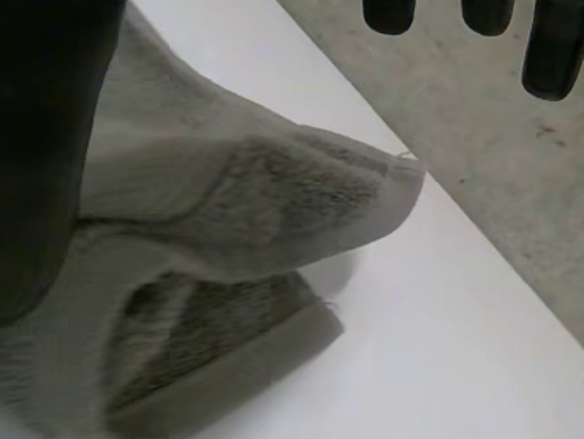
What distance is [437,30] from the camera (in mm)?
544

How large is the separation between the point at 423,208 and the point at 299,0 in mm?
225

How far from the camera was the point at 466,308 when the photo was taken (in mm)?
457

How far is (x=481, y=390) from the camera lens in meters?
0.395

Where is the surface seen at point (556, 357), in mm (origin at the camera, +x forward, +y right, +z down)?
(515, 229, 120)

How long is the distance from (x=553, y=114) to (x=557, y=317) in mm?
197

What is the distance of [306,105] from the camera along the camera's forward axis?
19.56 inches

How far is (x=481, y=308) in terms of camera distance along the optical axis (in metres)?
0.478

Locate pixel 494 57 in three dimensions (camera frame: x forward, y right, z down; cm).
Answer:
(53.3, 17.6, -14.0)

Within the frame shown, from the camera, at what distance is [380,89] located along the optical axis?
1.901ft

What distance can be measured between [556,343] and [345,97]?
29.1cm

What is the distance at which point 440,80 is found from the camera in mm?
556

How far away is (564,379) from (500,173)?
0.192 m

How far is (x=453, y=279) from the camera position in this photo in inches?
18.69

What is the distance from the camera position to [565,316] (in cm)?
57.7

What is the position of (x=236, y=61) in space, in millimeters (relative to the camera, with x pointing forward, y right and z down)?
(464, -39, -114)

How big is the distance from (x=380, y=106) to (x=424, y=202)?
110 millimetres
